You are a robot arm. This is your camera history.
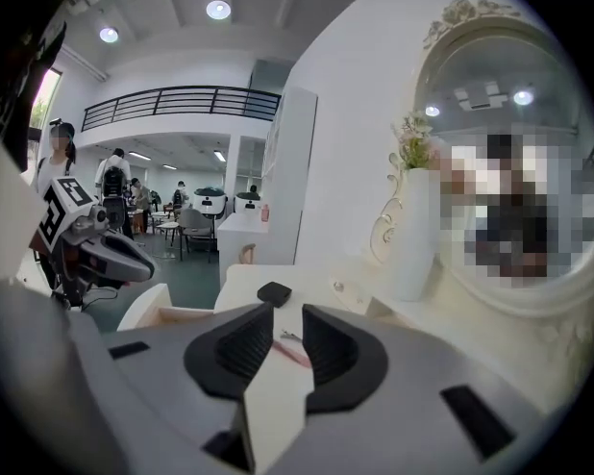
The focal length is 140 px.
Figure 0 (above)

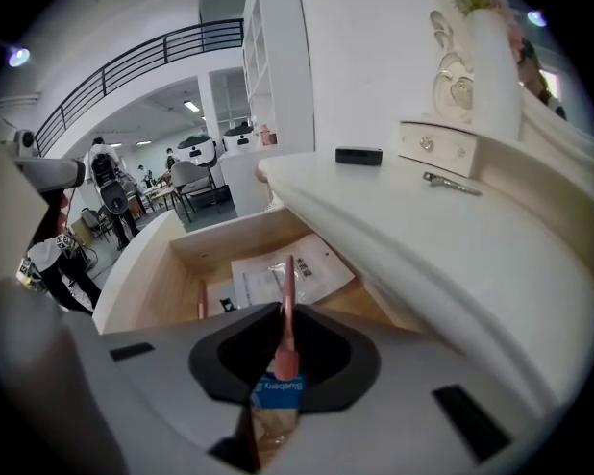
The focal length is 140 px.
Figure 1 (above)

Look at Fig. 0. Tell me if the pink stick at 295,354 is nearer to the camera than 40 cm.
Yes.
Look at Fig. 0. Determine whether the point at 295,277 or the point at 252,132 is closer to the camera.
point at 295,277
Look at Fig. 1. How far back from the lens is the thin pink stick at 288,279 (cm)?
12.6
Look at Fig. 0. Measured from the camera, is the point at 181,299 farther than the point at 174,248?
No.
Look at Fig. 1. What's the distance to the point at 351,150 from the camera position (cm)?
16.8
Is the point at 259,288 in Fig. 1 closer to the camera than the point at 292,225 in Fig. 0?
Yes.
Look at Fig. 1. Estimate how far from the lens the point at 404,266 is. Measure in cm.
5.3
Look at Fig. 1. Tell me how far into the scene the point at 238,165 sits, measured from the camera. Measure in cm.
75.7
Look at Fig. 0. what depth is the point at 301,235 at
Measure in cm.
106.6
